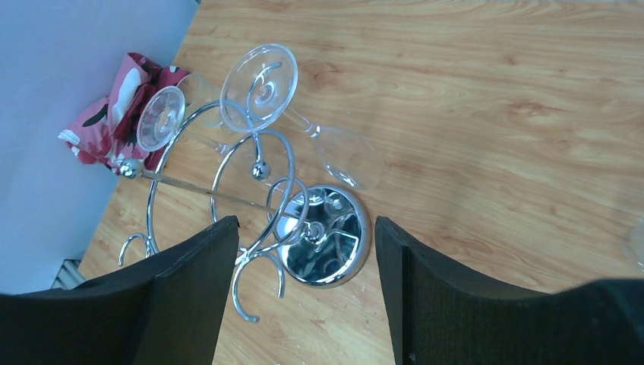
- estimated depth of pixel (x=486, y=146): 0.399 m.
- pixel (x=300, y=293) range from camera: 0.464 m.
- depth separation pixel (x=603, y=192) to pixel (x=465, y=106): 0.089 m.
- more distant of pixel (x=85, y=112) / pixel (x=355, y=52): Pixel (x=85, y=112).
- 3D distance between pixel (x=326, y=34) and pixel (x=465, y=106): 0.278 m.
